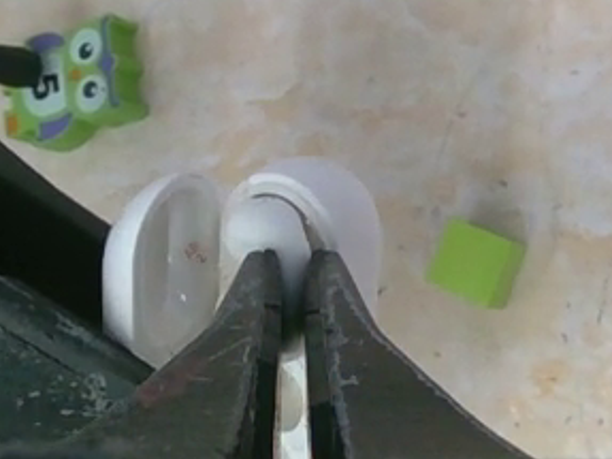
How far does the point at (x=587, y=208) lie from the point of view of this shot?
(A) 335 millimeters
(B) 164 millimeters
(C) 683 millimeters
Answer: (A)
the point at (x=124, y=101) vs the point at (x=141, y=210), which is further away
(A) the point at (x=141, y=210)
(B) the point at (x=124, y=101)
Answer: (B)
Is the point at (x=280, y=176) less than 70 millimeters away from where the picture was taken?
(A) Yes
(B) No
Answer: (B)
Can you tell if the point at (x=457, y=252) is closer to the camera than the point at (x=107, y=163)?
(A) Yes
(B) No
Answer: (A)
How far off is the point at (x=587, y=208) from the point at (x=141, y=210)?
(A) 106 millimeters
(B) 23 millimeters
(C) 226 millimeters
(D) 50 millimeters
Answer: (C)
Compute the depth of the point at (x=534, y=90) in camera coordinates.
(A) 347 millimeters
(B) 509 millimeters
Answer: (A)
